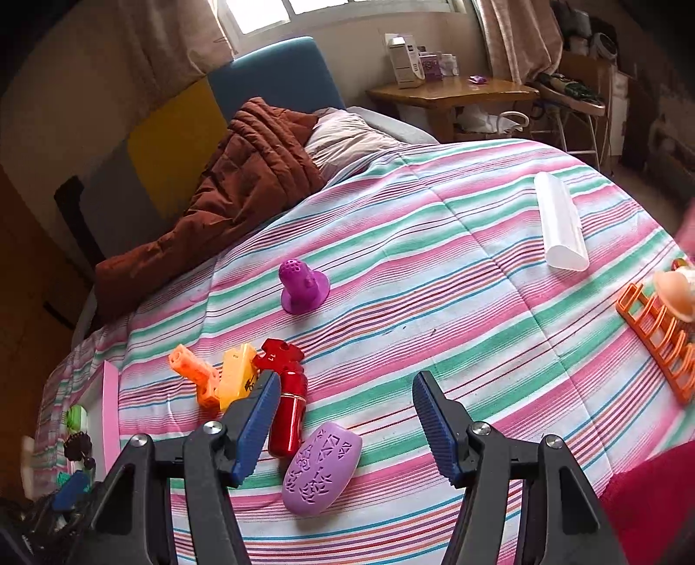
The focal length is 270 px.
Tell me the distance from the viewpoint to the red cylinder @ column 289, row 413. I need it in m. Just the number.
0.183

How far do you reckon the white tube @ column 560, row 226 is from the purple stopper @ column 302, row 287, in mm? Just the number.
273

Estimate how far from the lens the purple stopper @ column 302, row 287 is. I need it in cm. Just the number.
25.7

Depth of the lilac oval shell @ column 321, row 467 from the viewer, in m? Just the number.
0.147

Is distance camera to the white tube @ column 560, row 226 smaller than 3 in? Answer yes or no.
No

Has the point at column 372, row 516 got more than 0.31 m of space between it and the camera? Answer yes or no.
No

